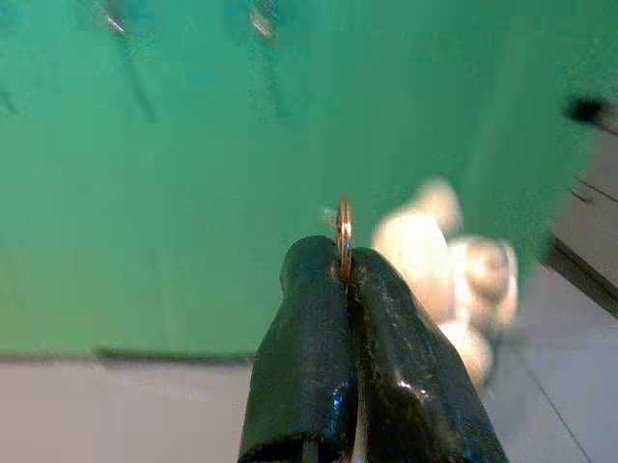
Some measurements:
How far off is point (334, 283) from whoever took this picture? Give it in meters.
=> around 0.073 meters
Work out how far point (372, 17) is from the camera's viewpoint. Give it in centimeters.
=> around 23.1 centimeters
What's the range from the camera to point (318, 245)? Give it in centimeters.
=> around 8.8 centimeters
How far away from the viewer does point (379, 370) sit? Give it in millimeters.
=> around 59 millimeters
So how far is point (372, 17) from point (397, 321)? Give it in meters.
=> around 0.220 meters
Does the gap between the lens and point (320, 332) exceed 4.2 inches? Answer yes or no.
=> no
